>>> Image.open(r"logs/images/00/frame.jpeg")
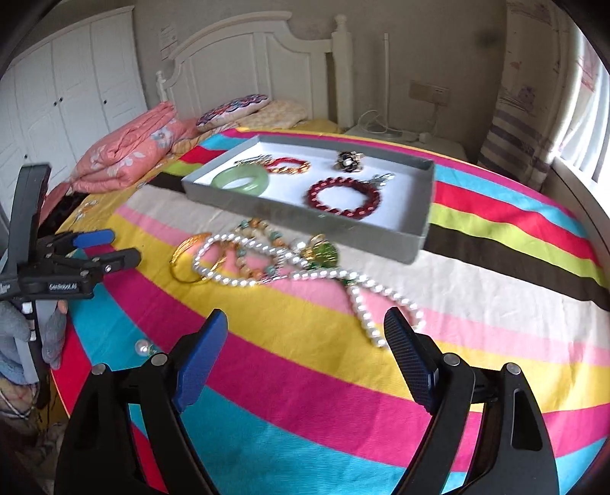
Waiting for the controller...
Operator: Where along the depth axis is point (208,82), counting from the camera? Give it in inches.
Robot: 43.9
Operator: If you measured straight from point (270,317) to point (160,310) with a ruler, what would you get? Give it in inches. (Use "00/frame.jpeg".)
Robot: 4.0
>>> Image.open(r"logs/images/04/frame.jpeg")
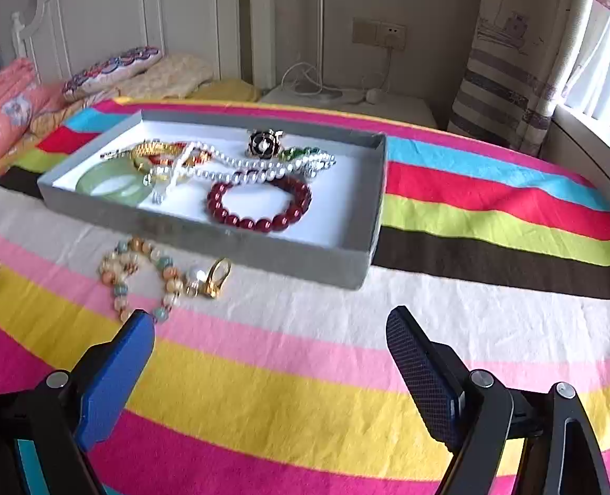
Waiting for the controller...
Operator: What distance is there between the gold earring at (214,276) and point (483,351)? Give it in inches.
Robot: 6.7
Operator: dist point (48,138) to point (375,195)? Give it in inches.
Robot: 18.0
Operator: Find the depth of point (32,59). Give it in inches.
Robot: 41.5
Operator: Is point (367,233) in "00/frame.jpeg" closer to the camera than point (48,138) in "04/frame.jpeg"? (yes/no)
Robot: Yes.
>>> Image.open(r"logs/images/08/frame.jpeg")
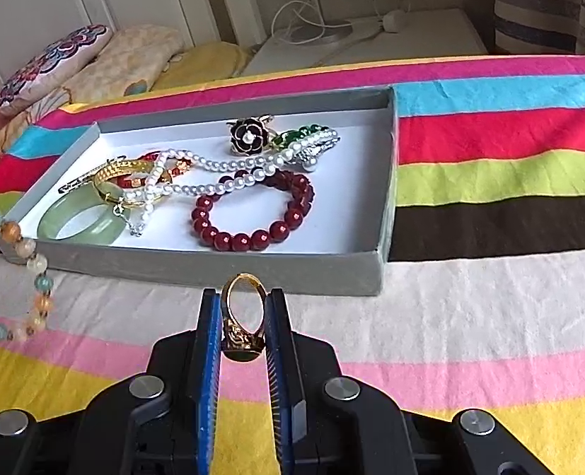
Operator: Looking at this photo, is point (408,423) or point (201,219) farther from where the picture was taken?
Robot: point (201,219)
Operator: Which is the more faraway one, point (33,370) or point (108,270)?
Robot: point (108,270)
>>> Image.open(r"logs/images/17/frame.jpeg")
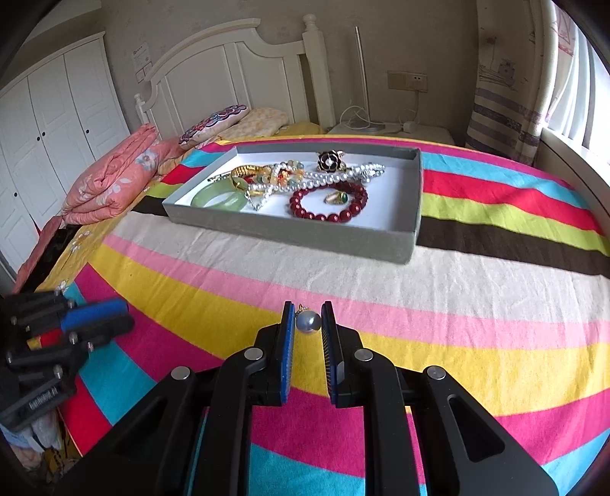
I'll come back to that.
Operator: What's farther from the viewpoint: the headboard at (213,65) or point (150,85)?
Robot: point (150,85)
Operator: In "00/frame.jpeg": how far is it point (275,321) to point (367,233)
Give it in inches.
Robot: 3.8
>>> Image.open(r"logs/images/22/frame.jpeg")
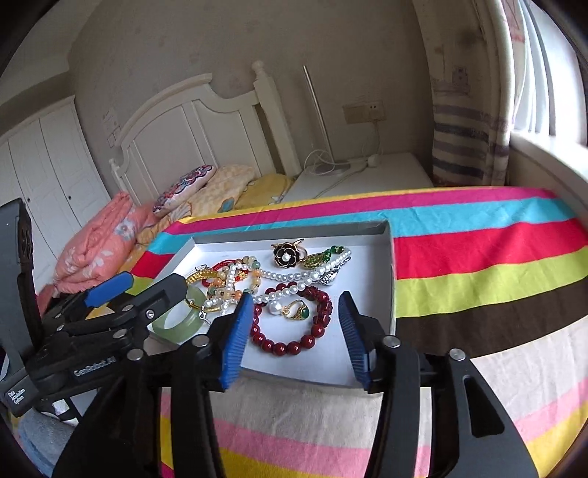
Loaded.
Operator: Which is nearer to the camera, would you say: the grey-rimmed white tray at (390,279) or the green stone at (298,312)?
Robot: grey-rimmed white tray
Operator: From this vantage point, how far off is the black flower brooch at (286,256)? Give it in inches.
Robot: 9.6
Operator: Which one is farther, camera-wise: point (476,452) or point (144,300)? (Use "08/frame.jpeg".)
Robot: point (144,300)
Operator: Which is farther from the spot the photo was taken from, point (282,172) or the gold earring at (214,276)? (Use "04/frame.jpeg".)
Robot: point (282,172)
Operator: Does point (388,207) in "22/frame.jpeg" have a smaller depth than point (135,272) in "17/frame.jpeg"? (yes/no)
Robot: No.
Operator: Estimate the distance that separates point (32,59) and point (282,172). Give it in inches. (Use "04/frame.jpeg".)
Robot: 75.1
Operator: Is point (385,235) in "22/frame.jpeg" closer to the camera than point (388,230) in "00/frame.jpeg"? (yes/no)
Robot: No.
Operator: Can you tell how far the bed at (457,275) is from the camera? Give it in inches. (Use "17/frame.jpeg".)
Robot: 6.0
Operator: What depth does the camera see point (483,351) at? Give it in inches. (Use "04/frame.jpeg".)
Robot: 6.4
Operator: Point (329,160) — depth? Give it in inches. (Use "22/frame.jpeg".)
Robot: 36.5
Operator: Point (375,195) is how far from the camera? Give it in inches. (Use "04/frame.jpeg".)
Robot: 9.4
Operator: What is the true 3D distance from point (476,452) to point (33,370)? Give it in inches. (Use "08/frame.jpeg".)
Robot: 9.7
